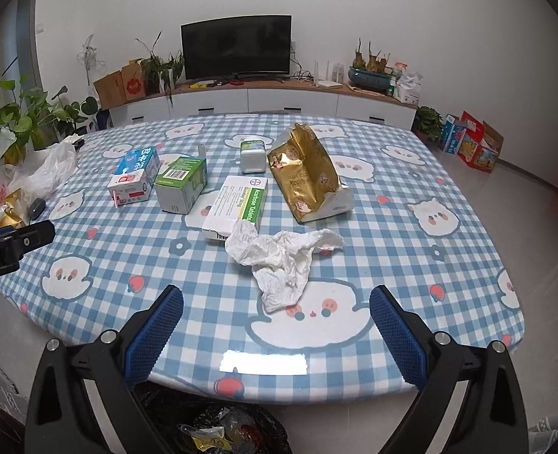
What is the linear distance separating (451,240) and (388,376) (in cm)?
23.1

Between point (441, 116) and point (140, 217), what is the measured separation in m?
2.176

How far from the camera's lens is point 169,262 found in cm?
25.2

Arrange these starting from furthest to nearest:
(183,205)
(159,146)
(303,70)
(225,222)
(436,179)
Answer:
(303,70) > (159,146) > (436,179) > (183,205) > (225,222)

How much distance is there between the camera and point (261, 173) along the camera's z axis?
37.5 cm

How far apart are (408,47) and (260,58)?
1.072m

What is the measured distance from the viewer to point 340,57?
124.6cm

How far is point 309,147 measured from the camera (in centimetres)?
33.0

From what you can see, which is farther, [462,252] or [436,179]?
[436,179]

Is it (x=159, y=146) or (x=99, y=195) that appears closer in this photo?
(x=99, y=195)

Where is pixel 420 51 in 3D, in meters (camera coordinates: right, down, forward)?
(1.040, -1.284, 1.100)

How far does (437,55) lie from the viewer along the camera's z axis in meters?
1.084

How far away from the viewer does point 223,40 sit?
3.663ft

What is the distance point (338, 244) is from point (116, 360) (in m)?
0.240

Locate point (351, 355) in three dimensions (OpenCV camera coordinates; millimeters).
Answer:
(68, 121, 186)

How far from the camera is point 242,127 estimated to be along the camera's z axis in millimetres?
508

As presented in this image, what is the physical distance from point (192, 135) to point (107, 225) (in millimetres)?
295

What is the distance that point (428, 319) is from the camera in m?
0.205

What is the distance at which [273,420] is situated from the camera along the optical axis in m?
0.281

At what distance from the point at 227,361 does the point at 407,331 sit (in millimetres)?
166

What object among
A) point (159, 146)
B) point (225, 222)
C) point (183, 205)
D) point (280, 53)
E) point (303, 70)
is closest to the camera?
point (225, 222)

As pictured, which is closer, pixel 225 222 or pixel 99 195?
pixel 225 222

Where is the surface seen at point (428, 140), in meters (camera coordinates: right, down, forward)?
(1.146, -0.660, 1.427)
